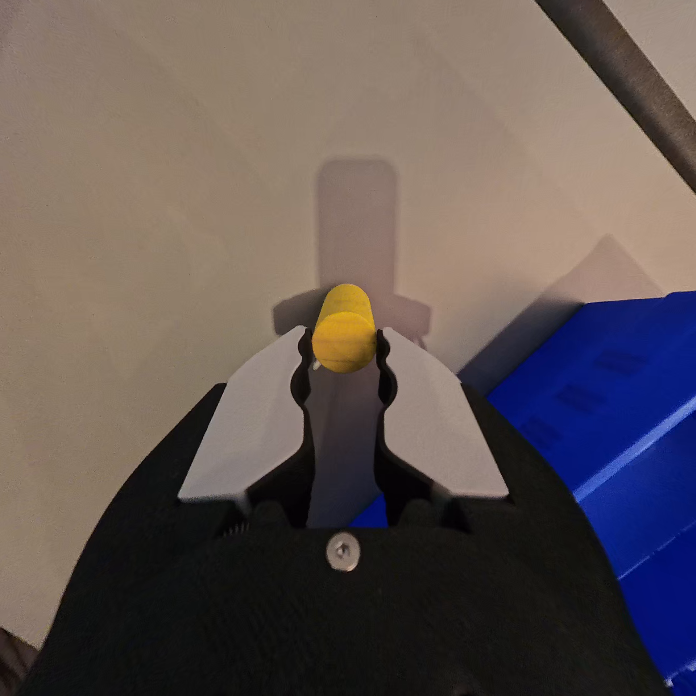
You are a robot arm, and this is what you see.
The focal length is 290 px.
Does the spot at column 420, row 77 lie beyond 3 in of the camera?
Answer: yep
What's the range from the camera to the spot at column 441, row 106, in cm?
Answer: 16.8 cm.
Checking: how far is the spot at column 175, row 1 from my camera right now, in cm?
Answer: I'd say 15.9 cm.
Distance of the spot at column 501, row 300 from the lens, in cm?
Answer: That's 19.0 cm.
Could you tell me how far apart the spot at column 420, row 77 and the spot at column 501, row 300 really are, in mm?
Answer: Best guess: 138 mm.
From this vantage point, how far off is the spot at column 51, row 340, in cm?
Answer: Its depth is about 19.6 cm.
